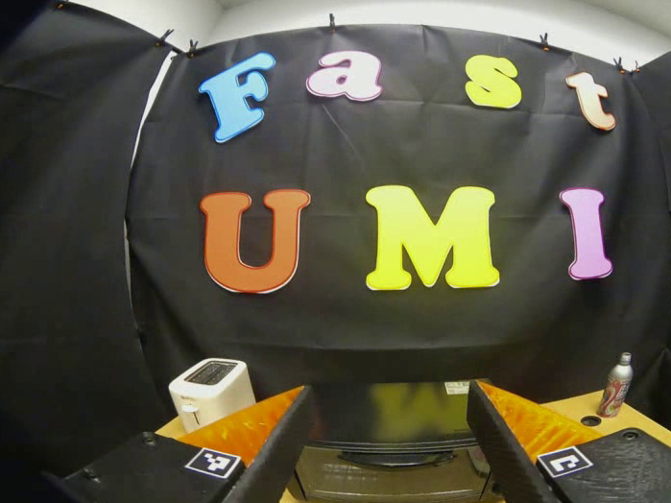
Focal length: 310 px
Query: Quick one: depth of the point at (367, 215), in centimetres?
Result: 76.0
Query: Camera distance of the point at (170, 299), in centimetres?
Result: 75.6
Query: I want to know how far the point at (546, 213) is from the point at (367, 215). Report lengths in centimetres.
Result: 48.3
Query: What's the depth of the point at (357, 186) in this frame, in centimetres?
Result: 77.2
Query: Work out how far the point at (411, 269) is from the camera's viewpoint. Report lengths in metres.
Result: 0.737
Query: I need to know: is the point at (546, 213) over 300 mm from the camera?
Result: yes
